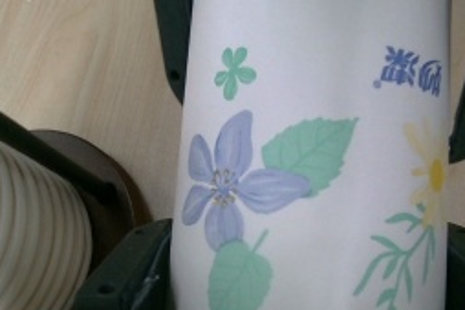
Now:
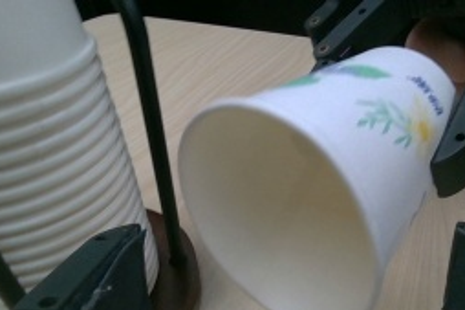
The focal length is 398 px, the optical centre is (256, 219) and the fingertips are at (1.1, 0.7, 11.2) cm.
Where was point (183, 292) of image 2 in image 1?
[125, 226]
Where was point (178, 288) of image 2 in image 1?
[119, 227]
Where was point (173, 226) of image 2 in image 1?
[71, 169]
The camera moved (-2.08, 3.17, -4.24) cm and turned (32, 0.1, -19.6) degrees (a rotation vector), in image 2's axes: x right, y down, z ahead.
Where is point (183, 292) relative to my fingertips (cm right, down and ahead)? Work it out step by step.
In image 1: (125, 226)
Lens distortion: small
Without the rotation = (125, 226) rotated by (-32, -0.1, 19.6) degrees = (69, 415)
Parallax in y = 415 - 292 = 123 px
Pixels from centre = 415 - 219 = 196 px
Depth = (focal length * move down - pixels from centre * move ahead) / parallax = (398 * 3.17 - 196 * (-4.24)) / 123 = (1261.66 - (-831.04)) / 123 = 2092.7 / 123 = 17.0 cm
Right of the camera = (x - centre x) * depth / focal length = (183 - 256) * 17.0 / 398 = -3.1 cm
Down from the camera = (y - centre y) * depth / focal length = (292 - 219) * 17.0 / 398 = 3.1 cm
From the fingertips = (right, down, depth) - fingertips = (-3.1, 3.1, 17.0) - (1.1, 0.7, 11.2) = (-4.2, 2.4, 5.8) cm
If I closed now, would that point be between the fingertips? no
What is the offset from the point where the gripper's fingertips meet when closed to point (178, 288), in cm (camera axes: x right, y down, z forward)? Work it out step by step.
In image 1: (119, 227)
Lens distortion: small
Without the rotation = (119, 227) rotated by (-32, -0.1, 19.6) degrees = (62, 414)
Parallax in y = 414 - 288 = 126 px
Pixels from centre = 414 - 219 = 195 px
Depth = (focal length * move down - pixels from centre * move ahead) / parallax = (398 * 3.17 - 195 * (-4.24)) / 126 = (1261.66 - (-826.8)) / 126 = 2088.46 / 126 = 16.6 cm
Right of the camera = (x - centre x) * depth / focal length = (178 - 256) * 16.6 / 398 = -3.3 cm
Down from the camera = (y - centre y) * depth / focal length = (288 - 219) * 16.6 / 398 = 2.9 cm
From the fingertips = (right, down, depth) - fingertips = (-3.3, 2.9, 16.6) - (1.1, 0.7, 11.2) = (-4.4, 2.2, 5.4) cm
If I closed now, would that point be between the fingertips? no
